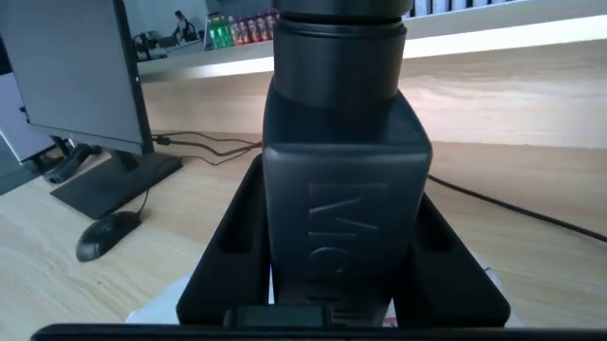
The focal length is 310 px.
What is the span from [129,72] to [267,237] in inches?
14.32

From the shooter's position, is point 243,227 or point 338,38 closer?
point 338,38

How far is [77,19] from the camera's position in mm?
400

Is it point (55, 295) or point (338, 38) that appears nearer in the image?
point (338, 38)

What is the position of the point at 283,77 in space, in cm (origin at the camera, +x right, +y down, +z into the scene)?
(-0.5, -2.2, 7.3)

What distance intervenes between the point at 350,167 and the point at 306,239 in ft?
0.073

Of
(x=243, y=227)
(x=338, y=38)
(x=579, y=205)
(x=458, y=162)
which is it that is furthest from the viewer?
(x=458, y=162)

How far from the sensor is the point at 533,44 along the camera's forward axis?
0.984 ft

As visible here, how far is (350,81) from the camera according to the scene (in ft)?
0.220

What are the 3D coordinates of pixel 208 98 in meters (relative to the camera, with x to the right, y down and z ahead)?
(-0.186, -0.142, 0.617)

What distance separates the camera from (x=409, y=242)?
0.271 ft

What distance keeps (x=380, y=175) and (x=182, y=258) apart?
1.045ft

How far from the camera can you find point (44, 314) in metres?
0.314

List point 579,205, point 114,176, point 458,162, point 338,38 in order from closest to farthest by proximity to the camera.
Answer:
point 338,38, point 579,205, point 458,162, point 114,176

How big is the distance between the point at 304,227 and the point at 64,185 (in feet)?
2.318

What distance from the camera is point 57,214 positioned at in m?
0.502

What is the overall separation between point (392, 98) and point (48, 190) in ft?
2.444

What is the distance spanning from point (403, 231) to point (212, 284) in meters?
0.045

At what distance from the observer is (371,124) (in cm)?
6.7

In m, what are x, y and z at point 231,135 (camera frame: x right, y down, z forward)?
(-0.141, -0.070, 0.623)

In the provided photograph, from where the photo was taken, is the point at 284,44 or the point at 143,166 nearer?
the point at 284,44

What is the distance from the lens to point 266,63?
447mm

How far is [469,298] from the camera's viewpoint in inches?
2.65
